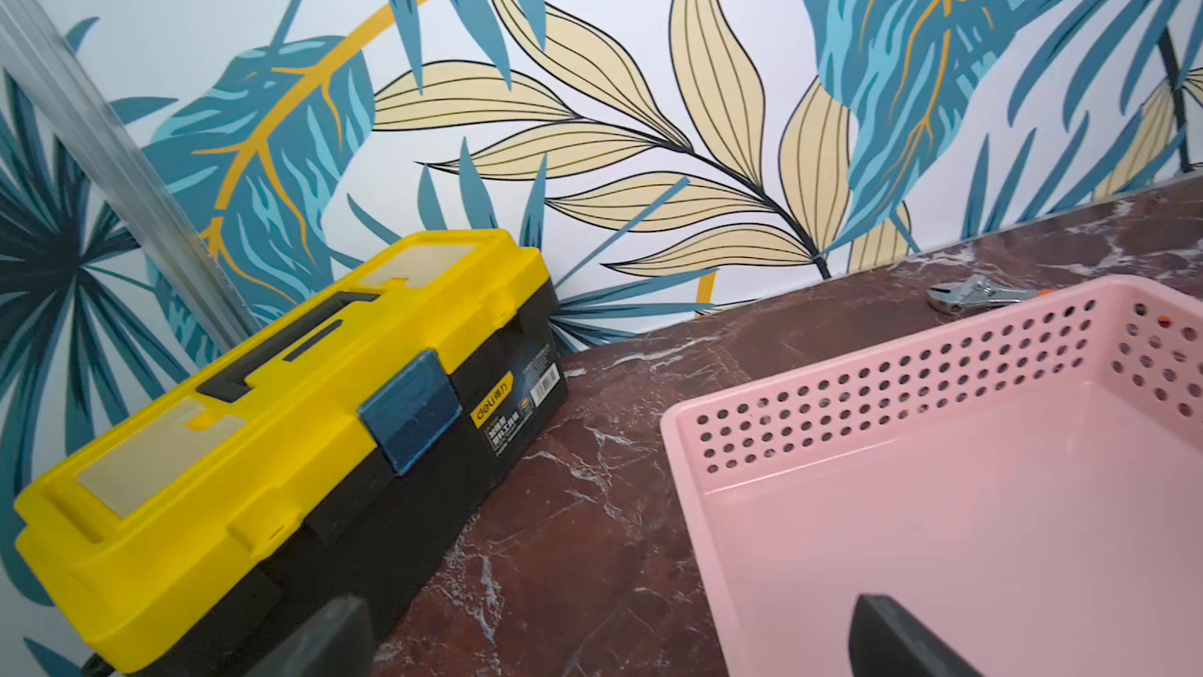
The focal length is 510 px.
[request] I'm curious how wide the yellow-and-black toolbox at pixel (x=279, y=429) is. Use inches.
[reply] I'd estimate 8.9in.
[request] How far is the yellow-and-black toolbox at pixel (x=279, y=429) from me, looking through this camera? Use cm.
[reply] About 29.2cm.
